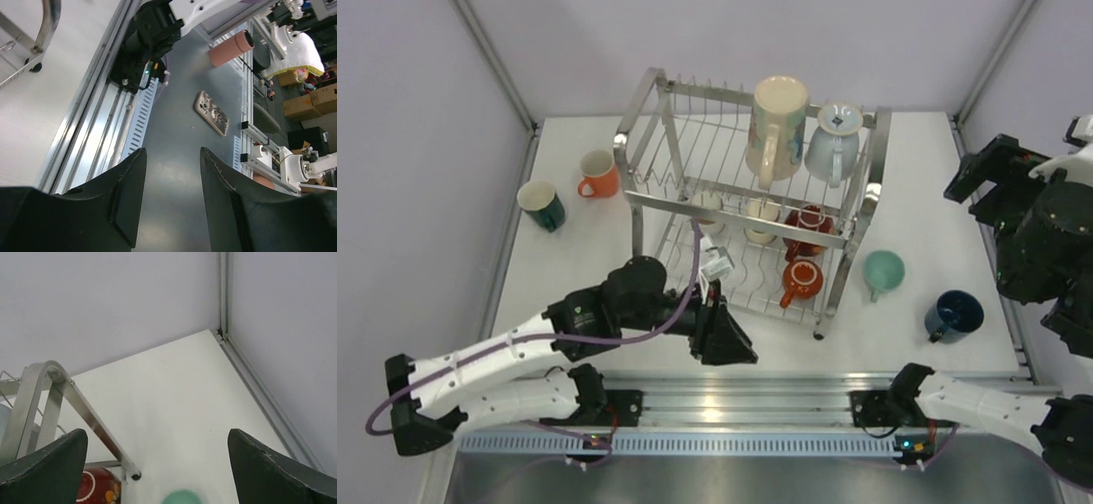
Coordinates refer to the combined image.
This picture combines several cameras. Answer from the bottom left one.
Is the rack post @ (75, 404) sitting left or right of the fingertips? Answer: Left.
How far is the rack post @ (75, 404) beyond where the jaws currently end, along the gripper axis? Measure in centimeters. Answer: About 15.4 cm.
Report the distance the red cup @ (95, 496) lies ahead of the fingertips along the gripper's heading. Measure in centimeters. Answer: About 10.1 cm.
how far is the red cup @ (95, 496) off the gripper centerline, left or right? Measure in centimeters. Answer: Left by 11.6 cm.
